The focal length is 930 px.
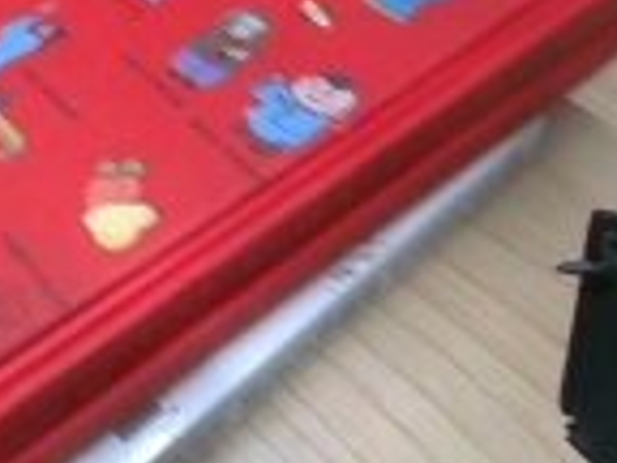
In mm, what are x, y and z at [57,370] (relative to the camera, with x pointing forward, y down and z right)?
(140, 22, -39)

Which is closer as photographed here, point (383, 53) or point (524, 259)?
point (383, 53)

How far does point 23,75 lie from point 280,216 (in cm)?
6.0

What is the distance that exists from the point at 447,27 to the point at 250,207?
0.059 meters

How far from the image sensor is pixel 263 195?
0.163 metres

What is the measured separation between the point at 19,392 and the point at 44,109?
5.9cm

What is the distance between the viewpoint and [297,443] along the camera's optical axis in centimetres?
17.8

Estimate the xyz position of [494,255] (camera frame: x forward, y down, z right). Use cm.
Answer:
(20.7, 0.5, 3.8)

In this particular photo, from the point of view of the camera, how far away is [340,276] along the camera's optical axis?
180 millimetres

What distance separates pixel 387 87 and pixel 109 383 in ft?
0.247

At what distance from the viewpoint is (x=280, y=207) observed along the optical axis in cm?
16.2

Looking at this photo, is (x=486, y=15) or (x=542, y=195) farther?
(x=542, y=195)

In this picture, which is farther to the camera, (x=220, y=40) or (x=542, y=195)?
(x=542, y=195)

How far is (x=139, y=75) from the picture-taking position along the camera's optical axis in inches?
6.99

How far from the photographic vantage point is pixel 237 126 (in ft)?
0.560

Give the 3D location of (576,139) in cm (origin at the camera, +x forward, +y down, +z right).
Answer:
(22.8, -2.1, 6.0)

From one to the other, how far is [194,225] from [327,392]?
4.8cm

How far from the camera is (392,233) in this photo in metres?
0.188

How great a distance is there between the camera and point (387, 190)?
181mm

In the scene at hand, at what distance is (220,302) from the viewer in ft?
0.533

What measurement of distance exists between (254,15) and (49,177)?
0.057 m
